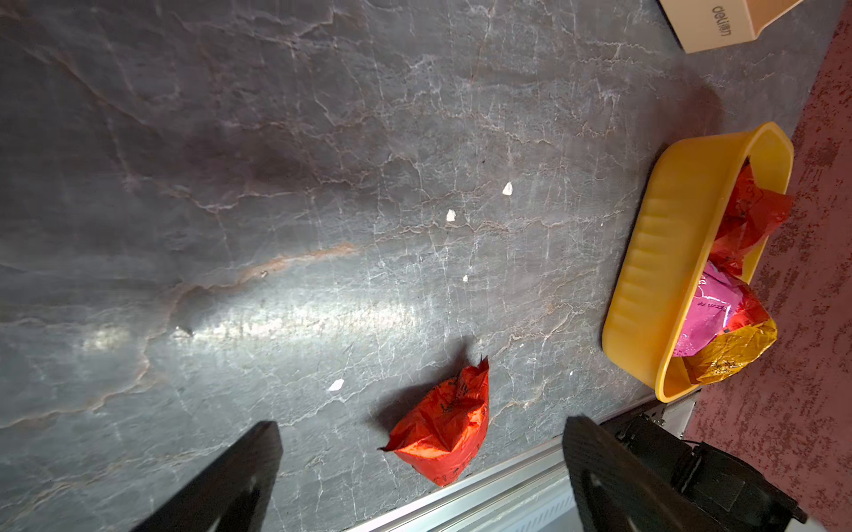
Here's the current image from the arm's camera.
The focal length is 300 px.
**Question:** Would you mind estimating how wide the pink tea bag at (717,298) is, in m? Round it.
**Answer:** 0.03m

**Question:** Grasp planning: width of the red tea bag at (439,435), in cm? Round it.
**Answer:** 5cm

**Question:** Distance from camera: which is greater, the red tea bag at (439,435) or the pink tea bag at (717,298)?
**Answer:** the pink tea bag

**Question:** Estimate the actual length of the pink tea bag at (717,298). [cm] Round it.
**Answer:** 7cm

